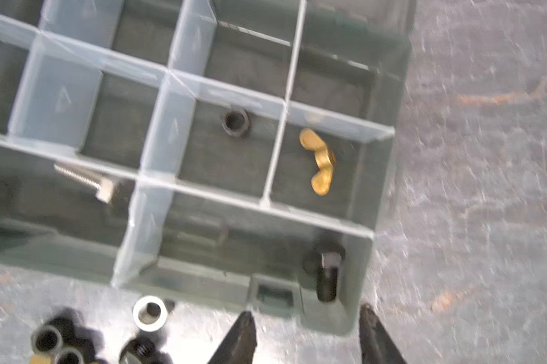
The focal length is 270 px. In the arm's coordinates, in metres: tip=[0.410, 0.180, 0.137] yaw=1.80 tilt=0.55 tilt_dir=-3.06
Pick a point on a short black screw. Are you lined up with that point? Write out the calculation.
Short black screw: pixel (328, 275)
Going straight down, the gripper lands at: (292, 258)
Error right in the image ≈ 0.026 m
Error up in the image ≈ -0.008 m
Image right, in the arm's axes = (cos(yaw), sin(yaw)) = (cos(1.80), sin(1.80)) = (-0.227, 0.974)
Image up, in the arm's axes = (-sin(yaw), cos(yaw)) = (-0.974, -0.227)
Move = error right × image right + error up × image up = 0.026 × (-0.227, 0.974) + (-0.008) × (-0.974, -0.227) = (0.002, 0.027) m
New position = tip + move = (0.410, 0.180) + (0.002, 0.027) = (0.412, 0.207) m
Distance to move = √(0.002² + 0.027²) = 0.027 m
Lined up (within 0.02 m)? 0.027 ≥ 0.02, so no
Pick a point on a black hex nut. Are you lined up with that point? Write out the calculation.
Black hex nut: pixel (235, 122)
Going straight down, the gripper lands at: (292, 258)
Error right in the image ≈ -0.046 m
Error up in the image ≈ 0.101 m
Image right, in the arm's axes = (cos(yaw), sin(yaw)) = (cos(1.80), sin(1.80)) = (-0.227, 0.974)
Image up, in the arm's axes = (-sin(yaw), cos(yaw)) = (-0.974, -0.227)
Move = error right × image right + error up × image up = -0.046 × (-0.227, 0.974) + 0.101 × (-0.974, -0.227) = (-0.088, -0.068) m
New position = tip + move = (0.410, 0.180) + (-0.088, -0.068) = (0.322, 0.112) m
Distance to move = √((-0.088)² + (-0.068)²) = 0.111 m
Lined up (within 0.02 m)? 0.111 ≥ 0.02, so no
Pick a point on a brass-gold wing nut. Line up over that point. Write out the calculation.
Brass-gold wing nut: pixel (325, 159)
Going straight down, the gripper lands at: (292, 258)
Error right in the image ≈ 0.024 m
Error up in the image ≈ 0.072 m
Image right, in the arm's axes = (cos(yaw), sin(yaw)) = (cos(1.80), sin(1.80)) = (-0.227, 0.974)
Image up, in the arm's axes = (-sin(yaw), cos(yaw)) = (-0.974, -0.227)
Move = error right × image right + error up × image up = 0.024 × (-0.227, 0.974) + 0.072 × (-0.974, -0.227) = (-0.076, 0.007) m
New position = tip + move = (0.410, 0.180) + (-0.076, 0.007) = (0.334, 0.187) m
Distance to move = √((-0.076)² + 0.007²) = 0.076 m
Lined up already (within 0.02 m)? 0.076 ≥ 0.02, so no
